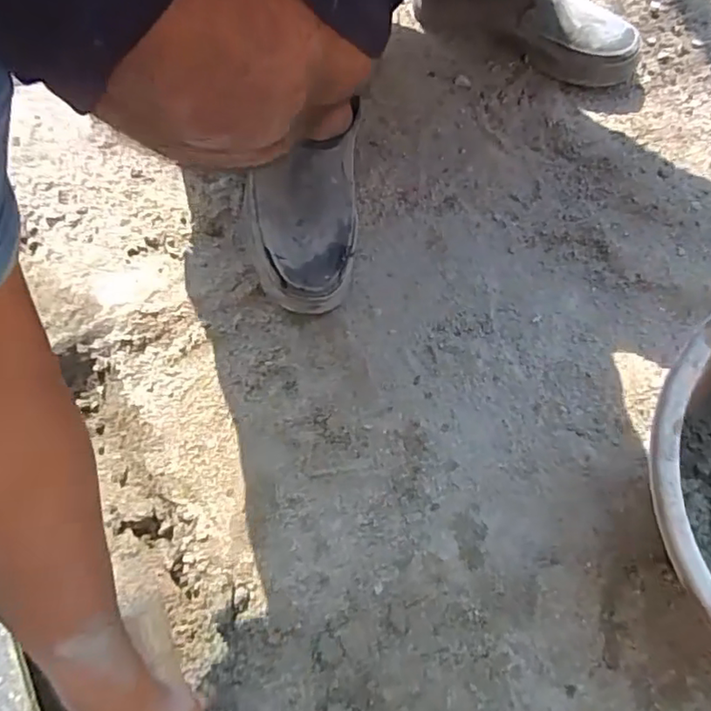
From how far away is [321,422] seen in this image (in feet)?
1.823

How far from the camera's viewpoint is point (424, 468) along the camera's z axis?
53.1 cm

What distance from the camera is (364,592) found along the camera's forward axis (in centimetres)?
51.0

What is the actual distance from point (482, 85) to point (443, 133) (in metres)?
0.083

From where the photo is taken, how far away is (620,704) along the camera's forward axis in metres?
0.460

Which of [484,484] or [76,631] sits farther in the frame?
[484,484]

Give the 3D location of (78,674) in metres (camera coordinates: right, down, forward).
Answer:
(-0.156, 0.184, 0.375)

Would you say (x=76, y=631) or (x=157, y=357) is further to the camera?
(x=157, y=357)

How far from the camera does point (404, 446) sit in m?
0.538

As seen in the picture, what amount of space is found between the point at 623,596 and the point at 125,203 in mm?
594

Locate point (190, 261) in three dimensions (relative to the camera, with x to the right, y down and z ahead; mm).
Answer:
(-156, -95, 599)

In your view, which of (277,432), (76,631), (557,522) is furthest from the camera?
(277,432)

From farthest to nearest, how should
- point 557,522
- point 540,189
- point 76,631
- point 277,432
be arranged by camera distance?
point 540,189, point 277,432, point 557,522, point 76,631

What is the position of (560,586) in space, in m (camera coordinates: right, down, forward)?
(0.177, 0.194, 0.485)

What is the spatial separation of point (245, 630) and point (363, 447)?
17.8 centimetres

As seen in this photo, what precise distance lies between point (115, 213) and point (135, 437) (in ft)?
0.731

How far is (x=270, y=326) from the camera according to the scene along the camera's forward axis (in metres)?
0.585

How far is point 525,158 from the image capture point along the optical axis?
2.071 feet

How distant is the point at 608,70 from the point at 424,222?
0.916ft

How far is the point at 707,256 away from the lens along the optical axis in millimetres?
565

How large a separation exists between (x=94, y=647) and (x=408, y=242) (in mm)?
423

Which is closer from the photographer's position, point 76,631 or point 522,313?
point 76,631

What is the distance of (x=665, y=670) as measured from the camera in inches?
18.03
